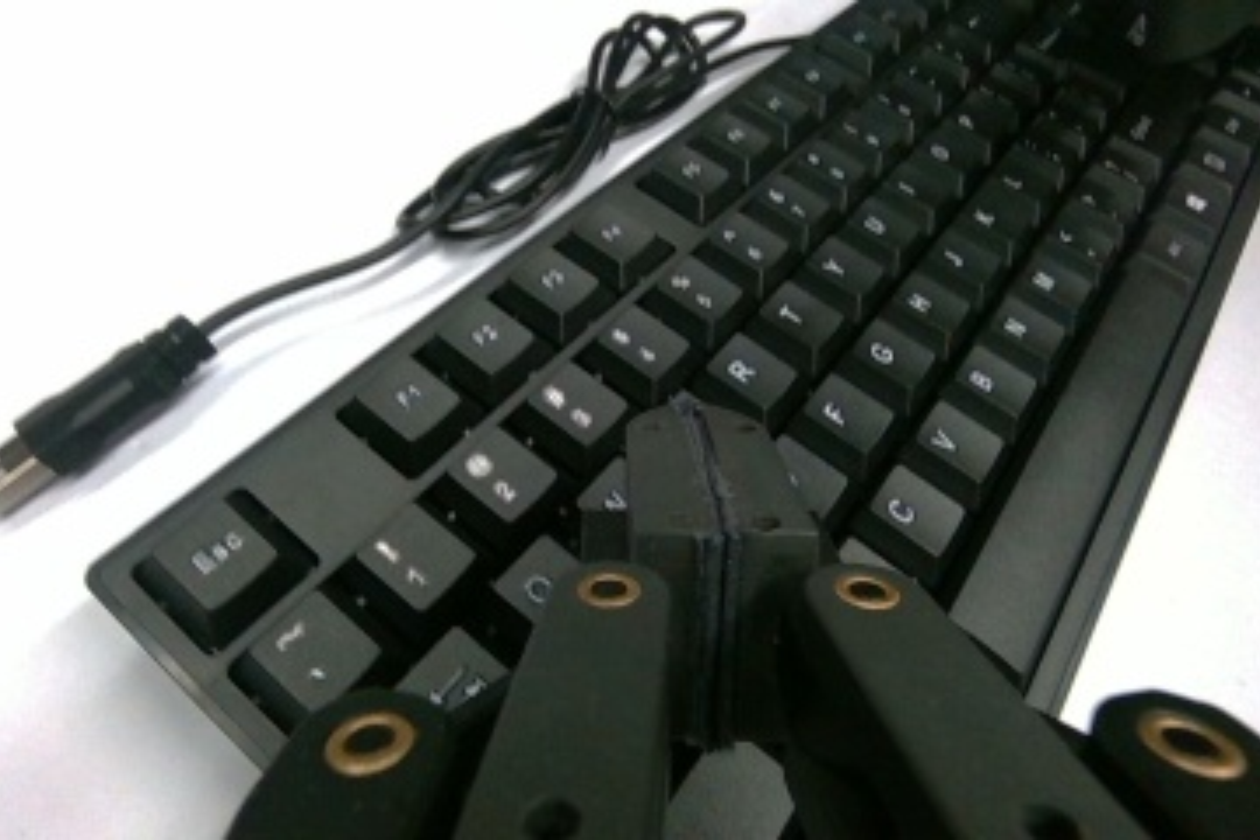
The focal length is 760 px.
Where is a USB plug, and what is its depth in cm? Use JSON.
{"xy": [68, 428], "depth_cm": 13.3}
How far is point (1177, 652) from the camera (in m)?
0.143
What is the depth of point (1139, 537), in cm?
15.7
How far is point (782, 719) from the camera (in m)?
0.079
